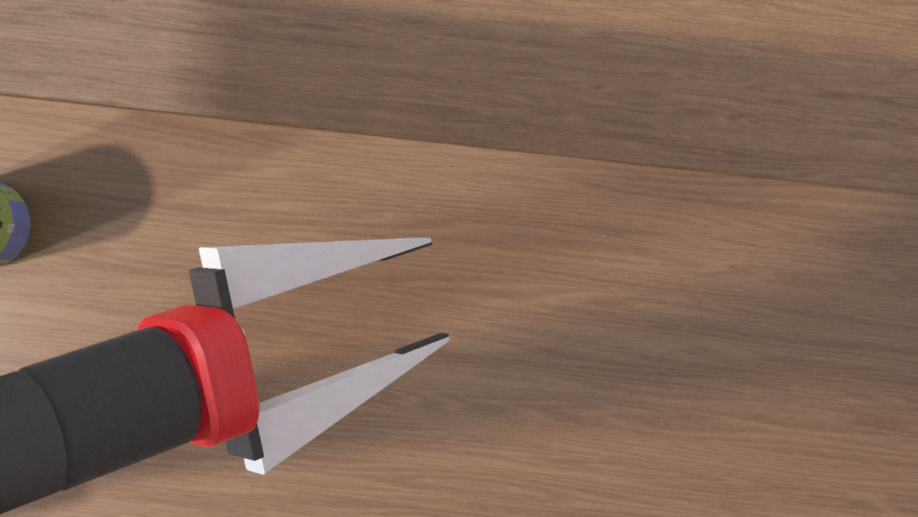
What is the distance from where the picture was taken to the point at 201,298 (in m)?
0.646

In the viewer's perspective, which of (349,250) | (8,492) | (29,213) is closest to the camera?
(8,492)

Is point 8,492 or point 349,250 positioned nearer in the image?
point 8,492

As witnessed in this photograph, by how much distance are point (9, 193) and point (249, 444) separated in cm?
48.8

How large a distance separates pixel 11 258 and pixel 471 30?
33.78 inches

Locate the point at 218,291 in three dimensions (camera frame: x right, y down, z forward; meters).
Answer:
(-0.105, 0.015, 0.634)

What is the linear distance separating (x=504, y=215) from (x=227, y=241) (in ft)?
0.681

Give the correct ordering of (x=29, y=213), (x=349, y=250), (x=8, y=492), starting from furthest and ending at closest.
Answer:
(x=29, y=213) > (x=349, y=250) > (x=8, y=492)

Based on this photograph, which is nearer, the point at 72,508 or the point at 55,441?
the point at 55,441

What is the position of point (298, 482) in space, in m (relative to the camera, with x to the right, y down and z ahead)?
(-0.119, 0.166, 1.081)

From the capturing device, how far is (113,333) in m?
1.083

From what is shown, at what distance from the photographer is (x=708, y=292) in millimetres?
1084

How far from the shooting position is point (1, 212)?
3.325ft

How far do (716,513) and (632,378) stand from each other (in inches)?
4.64

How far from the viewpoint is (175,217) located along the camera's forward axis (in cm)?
108.4

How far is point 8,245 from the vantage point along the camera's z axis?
104.3cm

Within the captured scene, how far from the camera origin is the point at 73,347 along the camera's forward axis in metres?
1.083

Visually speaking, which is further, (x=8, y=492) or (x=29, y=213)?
(x=29, y=213)

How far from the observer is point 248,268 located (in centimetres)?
64.8

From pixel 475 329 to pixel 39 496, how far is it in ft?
1.749

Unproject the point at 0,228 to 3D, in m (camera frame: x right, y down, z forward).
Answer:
(-0.319, -0.021, 1.011)

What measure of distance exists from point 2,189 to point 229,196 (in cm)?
16.2

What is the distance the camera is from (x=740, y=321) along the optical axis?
3.554 ft
